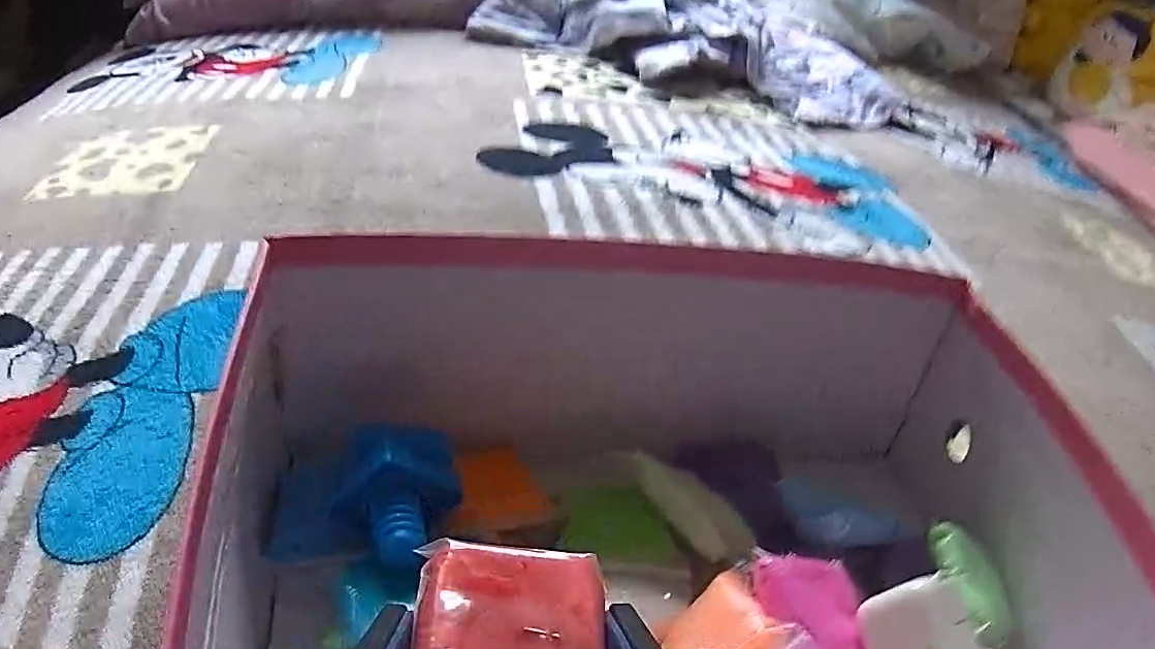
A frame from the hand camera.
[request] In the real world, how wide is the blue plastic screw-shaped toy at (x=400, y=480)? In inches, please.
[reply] 1.4 inches
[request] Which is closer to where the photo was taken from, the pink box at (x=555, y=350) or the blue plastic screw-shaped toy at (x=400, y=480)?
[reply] The blue plastic screw-shaped toy
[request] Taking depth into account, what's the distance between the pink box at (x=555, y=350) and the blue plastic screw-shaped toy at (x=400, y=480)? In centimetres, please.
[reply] 8.1 centimetres
